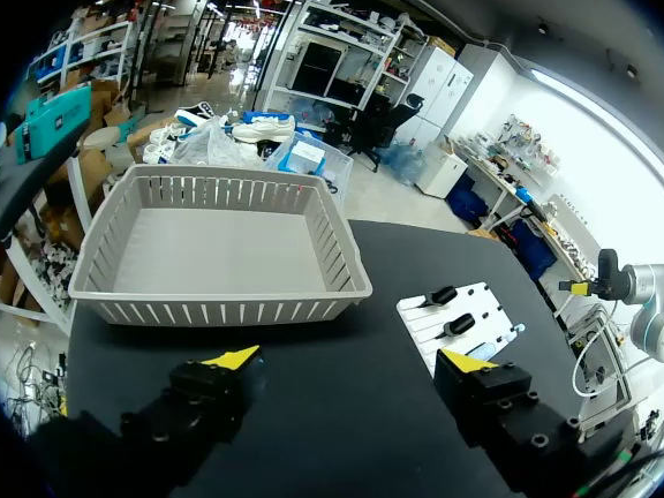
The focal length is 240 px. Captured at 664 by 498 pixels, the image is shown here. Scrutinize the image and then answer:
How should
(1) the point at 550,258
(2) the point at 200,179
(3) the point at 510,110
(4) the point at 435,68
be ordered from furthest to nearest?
(3) the point at 510,110 → (4) the point at 435,68 → (1) the point at 550,258 → (2) the point at 200,179

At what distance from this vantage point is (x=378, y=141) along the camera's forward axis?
8.753ft

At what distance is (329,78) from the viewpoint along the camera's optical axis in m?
2.382

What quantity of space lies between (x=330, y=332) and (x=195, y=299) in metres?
0.177

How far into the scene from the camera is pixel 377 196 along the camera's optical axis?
7.720 feet

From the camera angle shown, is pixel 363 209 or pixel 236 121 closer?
pixel 236 121

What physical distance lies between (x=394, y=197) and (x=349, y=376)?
2.412m

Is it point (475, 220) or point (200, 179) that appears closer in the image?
point (200, 179)

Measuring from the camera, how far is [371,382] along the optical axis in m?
0.266

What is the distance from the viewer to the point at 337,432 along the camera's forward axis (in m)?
0.209

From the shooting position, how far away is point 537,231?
2.083 metres

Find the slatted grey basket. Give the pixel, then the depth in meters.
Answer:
(216, 248), 0.334 meters

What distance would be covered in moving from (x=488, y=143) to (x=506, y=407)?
4064mm

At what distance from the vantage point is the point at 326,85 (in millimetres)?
2450

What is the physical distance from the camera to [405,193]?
2.677 m

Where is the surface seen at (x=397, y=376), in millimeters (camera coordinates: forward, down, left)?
(281, 168, -84)

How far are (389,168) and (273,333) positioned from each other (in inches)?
123.50

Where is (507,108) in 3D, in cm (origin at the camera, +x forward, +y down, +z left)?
(263.2, -230.5, -271.0)
